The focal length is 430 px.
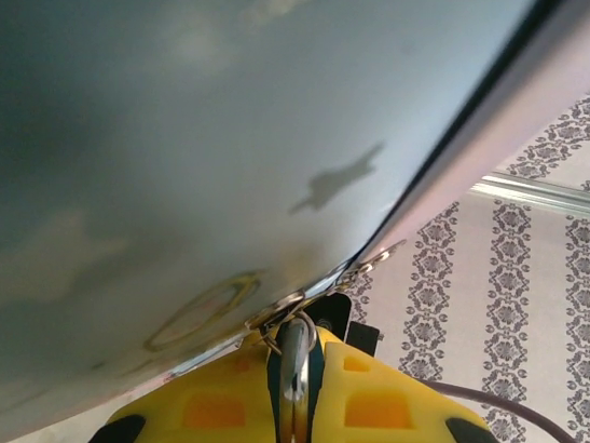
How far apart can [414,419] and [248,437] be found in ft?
0.084

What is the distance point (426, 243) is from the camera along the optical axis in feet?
2.513

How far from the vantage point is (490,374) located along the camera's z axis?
68.8 cm

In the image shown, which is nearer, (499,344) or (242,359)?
(242,359)

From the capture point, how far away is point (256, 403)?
0.068m

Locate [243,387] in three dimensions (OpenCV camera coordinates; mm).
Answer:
(-9, 28, 73)

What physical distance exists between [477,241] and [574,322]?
203 mm

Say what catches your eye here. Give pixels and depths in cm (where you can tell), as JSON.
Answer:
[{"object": "tin box", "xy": [169, 111]}, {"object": "padlock", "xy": [297, 394], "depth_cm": 6.6}]

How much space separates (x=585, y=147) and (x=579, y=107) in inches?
3.91

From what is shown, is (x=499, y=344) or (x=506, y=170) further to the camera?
(x=506, y=170)

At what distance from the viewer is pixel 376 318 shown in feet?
2.351

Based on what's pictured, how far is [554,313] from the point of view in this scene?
0.724m

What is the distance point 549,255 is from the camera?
761 millimetres

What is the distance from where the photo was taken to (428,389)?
7.3 cm

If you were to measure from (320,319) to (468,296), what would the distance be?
1.927 feet

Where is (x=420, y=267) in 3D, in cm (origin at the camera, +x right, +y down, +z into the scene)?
(22.0, 8.0, 75.0)

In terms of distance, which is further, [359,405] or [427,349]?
[427,349]

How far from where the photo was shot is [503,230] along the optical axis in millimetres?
777
